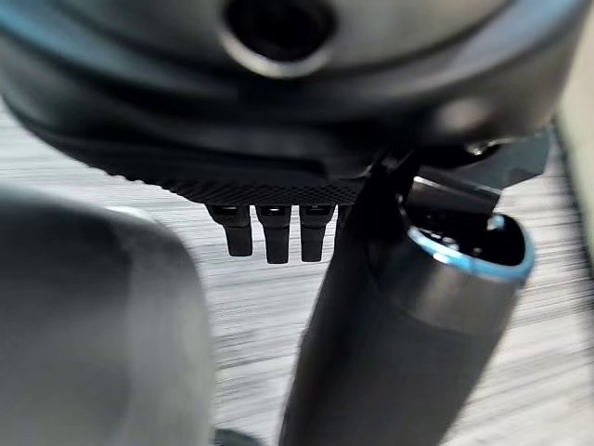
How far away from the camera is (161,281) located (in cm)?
14.8

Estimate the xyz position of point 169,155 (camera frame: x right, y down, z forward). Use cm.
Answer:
(-3.2, -1.8, 6.4)

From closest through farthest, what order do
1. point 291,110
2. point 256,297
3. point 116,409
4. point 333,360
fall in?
1. point 291,110
2. point 333,360
3. point 116,409
4. point 256,297

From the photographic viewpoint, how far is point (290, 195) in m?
0.088

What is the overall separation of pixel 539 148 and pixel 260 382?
650 mm

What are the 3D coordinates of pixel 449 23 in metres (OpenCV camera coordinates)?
(0.021, -0.031, 0.042)

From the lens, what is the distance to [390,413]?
0.229 feet

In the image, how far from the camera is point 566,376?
755mm

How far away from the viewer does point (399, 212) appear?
60mm

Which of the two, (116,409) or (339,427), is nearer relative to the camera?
(339,427)

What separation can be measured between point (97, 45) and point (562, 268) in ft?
3.377

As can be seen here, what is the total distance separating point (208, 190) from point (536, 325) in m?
0.946

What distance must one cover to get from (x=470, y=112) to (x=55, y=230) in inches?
5.73

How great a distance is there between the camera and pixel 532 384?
73.2 centimetres

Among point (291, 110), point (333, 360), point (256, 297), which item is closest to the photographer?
point (291, 110)

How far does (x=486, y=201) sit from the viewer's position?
6.1 centimetres

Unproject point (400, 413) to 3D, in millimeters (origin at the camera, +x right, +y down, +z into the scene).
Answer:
(22, 44, 69)

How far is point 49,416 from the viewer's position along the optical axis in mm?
92

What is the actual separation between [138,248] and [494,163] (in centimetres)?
15.1

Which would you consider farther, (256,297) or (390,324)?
(256,297)

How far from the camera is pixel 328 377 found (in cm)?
7.5

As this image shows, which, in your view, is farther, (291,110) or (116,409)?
(116,409)

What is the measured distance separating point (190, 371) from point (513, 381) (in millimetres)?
869
